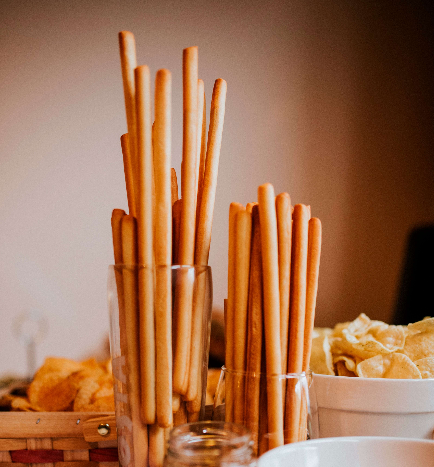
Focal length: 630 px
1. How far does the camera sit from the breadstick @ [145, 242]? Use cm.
45
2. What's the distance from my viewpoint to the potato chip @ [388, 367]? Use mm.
547
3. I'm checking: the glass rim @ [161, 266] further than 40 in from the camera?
no
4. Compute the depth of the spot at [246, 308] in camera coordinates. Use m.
0.46
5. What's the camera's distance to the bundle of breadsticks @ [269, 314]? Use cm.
44
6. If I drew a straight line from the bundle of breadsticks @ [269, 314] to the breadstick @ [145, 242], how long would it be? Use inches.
4
